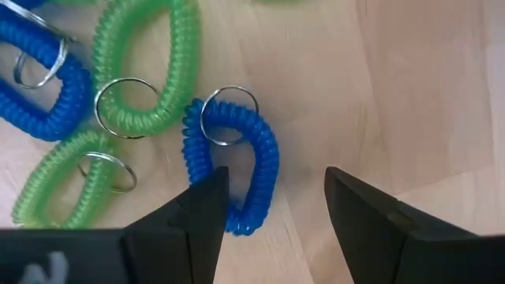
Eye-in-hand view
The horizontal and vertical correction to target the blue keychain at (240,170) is 1.6 cm to the left and 0.5 cm up.
